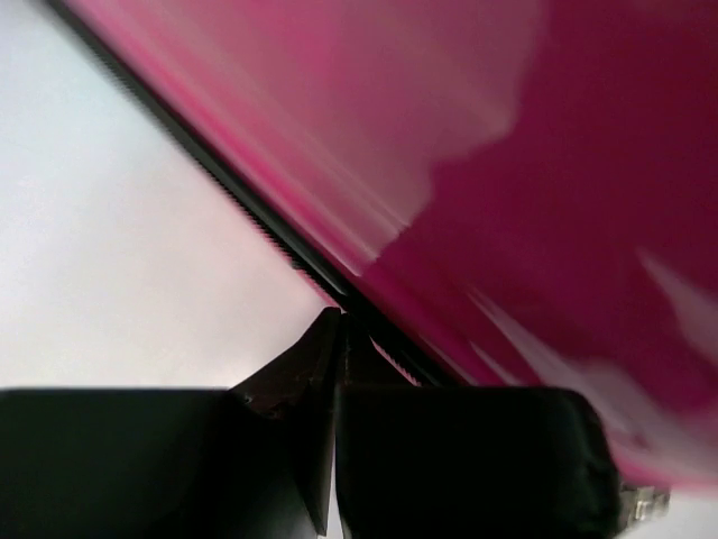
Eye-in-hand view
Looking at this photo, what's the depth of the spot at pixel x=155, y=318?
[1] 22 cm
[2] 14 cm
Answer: 1
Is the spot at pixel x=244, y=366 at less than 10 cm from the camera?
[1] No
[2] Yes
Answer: 1
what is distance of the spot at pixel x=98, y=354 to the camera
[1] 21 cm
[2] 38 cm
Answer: 1
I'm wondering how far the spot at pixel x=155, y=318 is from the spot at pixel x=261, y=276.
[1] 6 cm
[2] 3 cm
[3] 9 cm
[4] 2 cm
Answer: 1
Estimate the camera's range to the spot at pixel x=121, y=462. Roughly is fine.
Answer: 3 cm.
